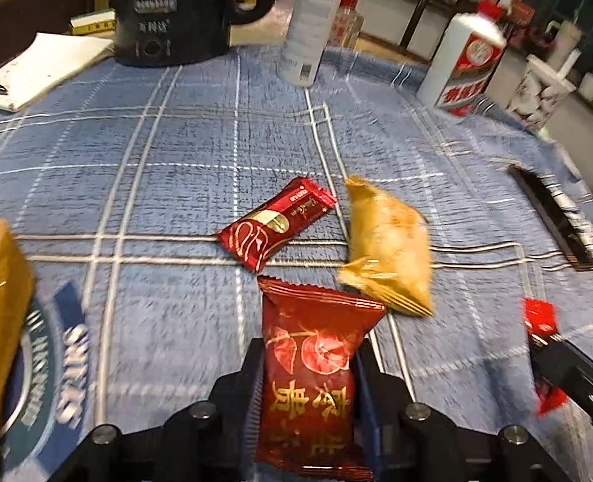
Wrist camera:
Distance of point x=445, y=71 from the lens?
13.6 inches.
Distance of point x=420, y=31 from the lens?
41.4 inches.
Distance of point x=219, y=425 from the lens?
2.7 inches.
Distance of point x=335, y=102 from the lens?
12.6 inches.
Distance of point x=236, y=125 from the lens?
10.5 inches.
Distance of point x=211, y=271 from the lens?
6.8 inches.
